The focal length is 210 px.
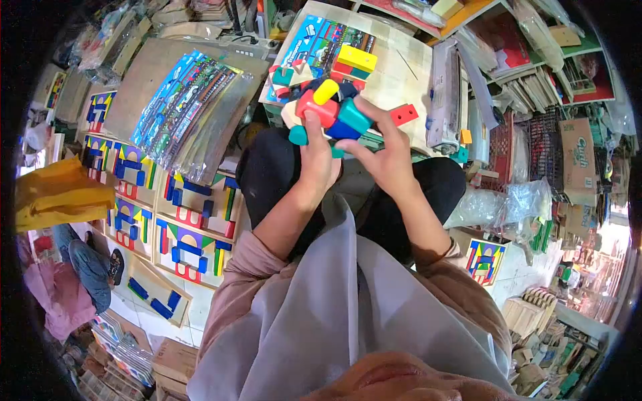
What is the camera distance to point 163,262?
0.66m

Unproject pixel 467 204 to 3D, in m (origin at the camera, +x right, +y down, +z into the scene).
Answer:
(0.523, 0.006, 0.660)

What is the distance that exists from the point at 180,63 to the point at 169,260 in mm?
764

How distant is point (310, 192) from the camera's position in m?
0.30

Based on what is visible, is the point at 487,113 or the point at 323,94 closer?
the point at 323,94

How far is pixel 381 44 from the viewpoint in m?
0.45

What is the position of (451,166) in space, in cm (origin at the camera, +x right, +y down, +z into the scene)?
(26.8, -8.2, 39.3)

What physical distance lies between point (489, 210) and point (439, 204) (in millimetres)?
390

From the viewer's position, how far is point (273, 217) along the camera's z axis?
31.6 cm

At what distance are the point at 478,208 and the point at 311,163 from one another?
67.6 cm

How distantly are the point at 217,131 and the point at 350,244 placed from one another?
0.45 metres

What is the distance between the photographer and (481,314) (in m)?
0.18

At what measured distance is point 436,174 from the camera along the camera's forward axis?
1.334ft

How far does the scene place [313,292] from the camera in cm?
23.4

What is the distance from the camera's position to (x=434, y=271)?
0.31m

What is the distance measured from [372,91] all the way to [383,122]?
305 millimetres

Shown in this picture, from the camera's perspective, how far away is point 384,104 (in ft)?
1.55

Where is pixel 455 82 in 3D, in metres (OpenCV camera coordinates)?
(0.354, -0.342, 0.426)

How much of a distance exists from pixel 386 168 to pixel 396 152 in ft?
0.09
